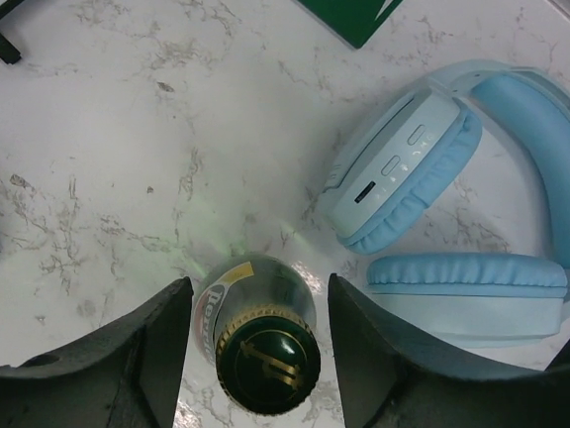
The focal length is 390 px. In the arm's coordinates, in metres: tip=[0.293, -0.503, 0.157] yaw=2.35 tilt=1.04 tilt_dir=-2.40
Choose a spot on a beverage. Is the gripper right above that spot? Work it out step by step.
Beverage: pixel (263, 346)
Where the gripper would land: (249, 294)
Error right in the image: about -0.001 m
Error up in the image: about -0.017 m
Image right, in the arm's axes = (cos(yaw), sin(yaw)) = (cos(2.35), sin(2.35)) = (-0.703, 0.711)
Image up, in the arm's axes = (-sin(yaw), cos(yaw)) = (-0.711, -0.703)
Move = error right * image right + error up * image up = -0.001 * (-0.703, 0.711) + (-0.017) * (-0.711, -0.703) = (0.013, 0.011) m
Goal = tip + move = (0.293, -0.503) + (0.013, 0.011) = (0.306, -0.492) m
Length of the move = sqrt(0.013^2 + 0.011^2) = 0.017 m
Lined up (within 0.02 m)? 0.017 < 0.02, so yes
